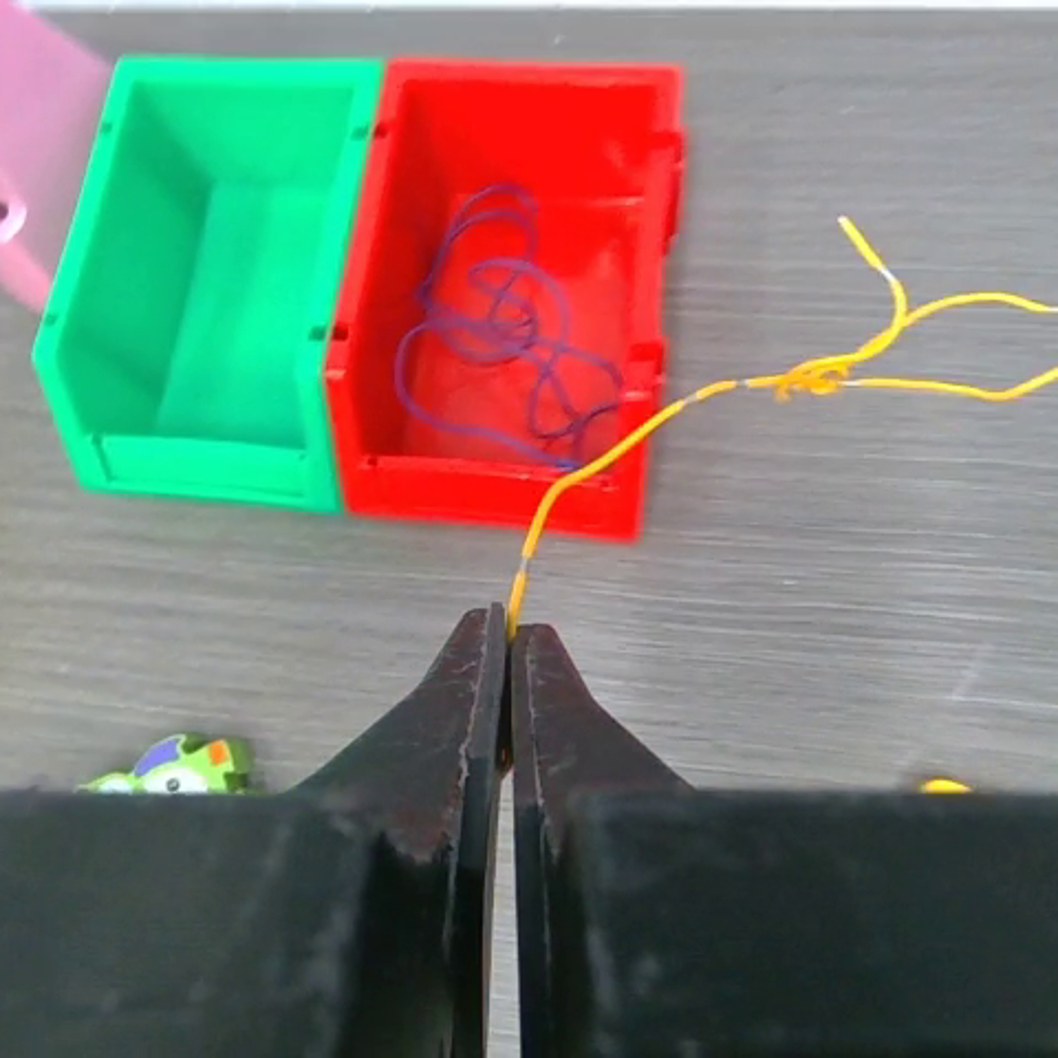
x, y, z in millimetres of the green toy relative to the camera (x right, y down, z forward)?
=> [-137, 94, 383]
